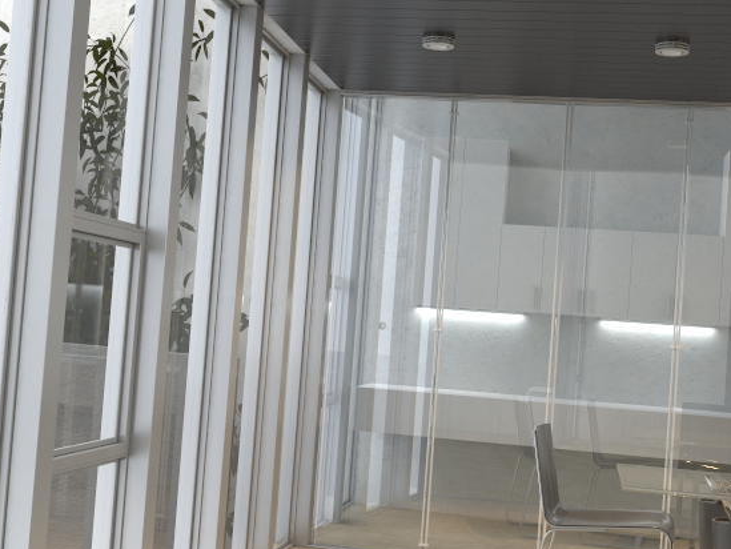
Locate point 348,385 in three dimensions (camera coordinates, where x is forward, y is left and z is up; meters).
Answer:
(6.96, 0.10, -0.66)

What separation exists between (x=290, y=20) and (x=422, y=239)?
1868 mm

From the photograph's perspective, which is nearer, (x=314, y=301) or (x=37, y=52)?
(x=37, y=52)

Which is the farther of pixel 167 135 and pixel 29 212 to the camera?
pixel 167 135

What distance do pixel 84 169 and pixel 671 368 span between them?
12.8ft

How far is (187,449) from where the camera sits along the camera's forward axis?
5.03 metres

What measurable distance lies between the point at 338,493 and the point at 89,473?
121 inches

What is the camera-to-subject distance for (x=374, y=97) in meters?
7.02

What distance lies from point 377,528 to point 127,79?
359 centimetres

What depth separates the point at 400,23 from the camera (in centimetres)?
534

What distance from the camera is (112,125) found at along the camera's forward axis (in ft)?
13.2

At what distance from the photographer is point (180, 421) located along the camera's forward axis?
194 inches

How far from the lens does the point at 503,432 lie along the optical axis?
6769mm

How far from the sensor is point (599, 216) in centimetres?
674

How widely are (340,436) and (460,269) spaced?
3.96 feet

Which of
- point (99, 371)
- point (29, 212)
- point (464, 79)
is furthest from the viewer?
point (464, 79)

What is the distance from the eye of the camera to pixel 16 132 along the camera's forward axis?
337 cm

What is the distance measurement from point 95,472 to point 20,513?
0.71 m

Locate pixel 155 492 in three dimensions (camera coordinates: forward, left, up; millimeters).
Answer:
(4339, 775, -802)

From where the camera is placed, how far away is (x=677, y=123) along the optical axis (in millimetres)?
6659

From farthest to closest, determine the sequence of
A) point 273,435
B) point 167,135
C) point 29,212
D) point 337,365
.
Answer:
1. point 337,365
2. point 273,435
3. point 167,135
4. point 29,212

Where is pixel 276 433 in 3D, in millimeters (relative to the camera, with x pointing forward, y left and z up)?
(6049, 458, -816)

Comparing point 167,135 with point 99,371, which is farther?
point 167,135
